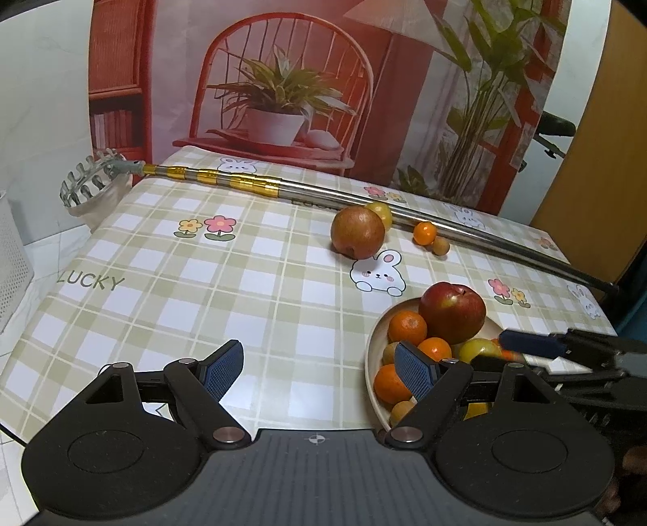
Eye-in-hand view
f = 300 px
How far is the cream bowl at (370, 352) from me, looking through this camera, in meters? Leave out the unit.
0.245

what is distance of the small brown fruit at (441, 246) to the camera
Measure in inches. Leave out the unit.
16.2

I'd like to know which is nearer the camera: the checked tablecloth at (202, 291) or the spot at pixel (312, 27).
checked tablecloth at (202, 291)

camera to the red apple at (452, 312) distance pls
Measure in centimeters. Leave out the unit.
25.7

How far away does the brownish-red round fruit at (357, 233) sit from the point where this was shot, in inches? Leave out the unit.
13.4

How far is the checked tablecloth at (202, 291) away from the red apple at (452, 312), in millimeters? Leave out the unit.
241

